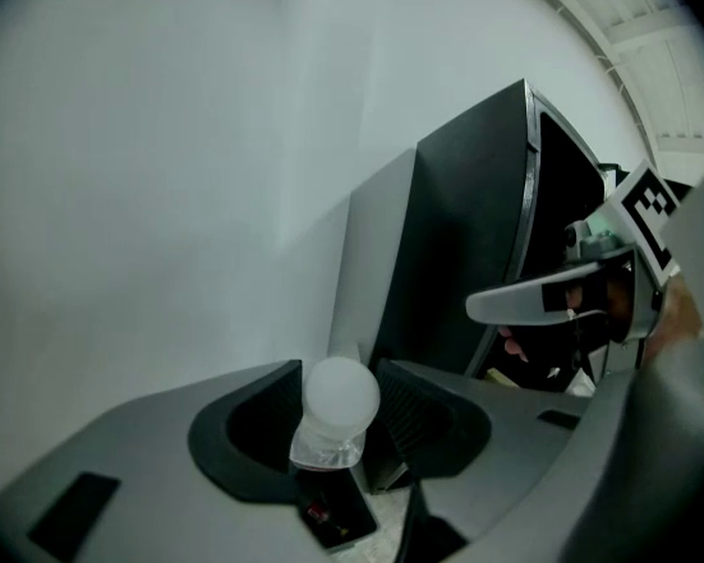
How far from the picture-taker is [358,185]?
1.598ft

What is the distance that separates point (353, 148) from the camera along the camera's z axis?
0.395 meters

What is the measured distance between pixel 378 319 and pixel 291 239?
38.4 cm

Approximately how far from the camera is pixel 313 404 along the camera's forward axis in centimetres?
8.7

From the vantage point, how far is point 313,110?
13.62 inches

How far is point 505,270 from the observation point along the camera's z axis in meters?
0.221

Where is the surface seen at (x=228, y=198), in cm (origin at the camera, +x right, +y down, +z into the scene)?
(-14.6, -9.8, 18.9)

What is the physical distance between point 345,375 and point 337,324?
1.758 ft

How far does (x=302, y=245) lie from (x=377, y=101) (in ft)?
1.484

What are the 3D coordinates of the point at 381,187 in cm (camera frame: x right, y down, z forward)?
(8.4, -26.0, 49.6)

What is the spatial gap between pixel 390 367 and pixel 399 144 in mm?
571

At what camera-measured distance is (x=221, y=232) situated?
0.636ft

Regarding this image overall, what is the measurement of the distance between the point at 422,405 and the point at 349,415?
4.1cm

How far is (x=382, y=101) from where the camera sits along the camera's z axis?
0.406 meters

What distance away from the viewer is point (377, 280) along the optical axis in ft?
1.936

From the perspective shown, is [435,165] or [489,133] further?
[435,165]

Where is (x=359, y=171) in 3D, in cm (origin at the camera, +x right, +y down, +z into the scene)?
(2.4, -29.5, 47.4)

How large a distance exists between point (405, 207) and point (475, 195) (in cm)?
26.9

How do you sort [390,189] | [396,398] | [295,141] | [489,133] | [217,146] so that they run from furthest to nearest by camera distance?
[390,189], [295,141], [489,133], [217,146], [396,398]

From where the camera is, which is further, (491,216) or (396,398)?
(491,216)

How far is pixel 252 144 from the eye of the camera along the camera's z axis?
0.206m

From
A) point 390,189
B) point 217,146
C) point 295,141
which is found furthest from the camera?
point 390,189
